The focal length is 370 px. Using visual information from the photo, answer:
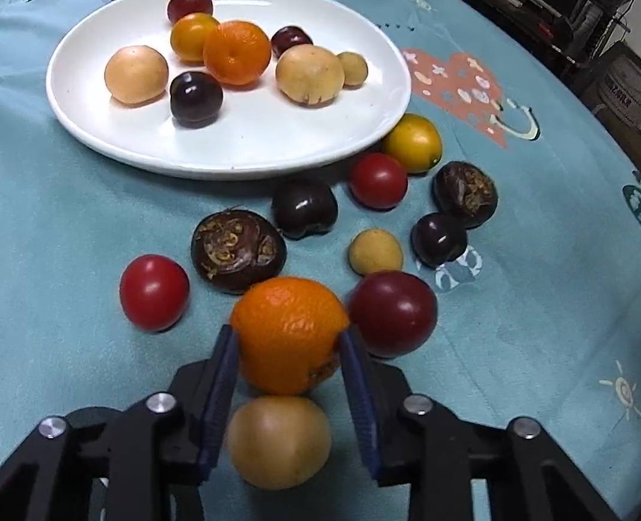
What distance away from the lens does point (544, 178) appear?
276 millimetres

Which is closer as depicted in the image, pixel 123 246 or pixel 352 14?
pixel 123 246

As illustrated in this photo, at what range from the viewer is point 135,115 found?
7.61 inches

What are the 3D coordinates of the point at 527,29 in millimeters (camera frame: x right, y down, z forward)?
(620, -647, 790)

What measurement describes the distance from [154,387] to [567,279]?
0.265 meters

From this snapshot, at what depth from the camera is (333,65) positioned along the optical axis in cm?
21.4

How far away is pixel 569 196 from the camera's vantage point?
10.88 inches

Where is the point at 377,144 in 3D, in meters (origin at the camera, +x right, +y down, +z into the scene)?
(0.038, -0.075, 0.231)

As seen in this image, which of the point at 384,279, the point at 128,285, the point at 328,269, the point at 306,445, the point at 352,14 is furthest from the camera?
the point at 352,14

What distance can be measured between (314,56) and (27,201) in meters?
0.193

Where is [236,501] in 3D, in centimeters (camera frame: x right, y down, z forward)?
(-3.0, 9.5, 12.0)

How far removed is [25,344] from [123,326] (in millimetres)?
50

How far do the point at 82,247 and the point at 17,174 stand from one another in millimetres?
75

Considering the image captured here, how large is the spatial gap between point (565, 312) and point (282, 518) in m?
0.210

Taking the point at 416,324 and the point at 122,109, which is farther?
the point at 122,109

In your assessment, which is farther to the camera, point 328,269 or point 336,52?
point 336,52

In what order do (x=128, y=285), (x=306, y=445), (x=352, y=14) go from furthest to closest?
(x=352, y=14), (x=128, y=285), (x=306, y=445)

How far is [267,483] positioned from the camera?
108 mm

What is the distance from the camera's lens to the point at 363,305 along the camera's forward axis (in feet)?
0.491

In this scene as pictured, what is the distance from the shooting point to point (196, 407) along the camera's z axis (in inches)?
3.04

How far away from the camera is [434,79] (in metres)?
0.297

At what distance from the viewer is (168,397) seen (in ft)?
0.248
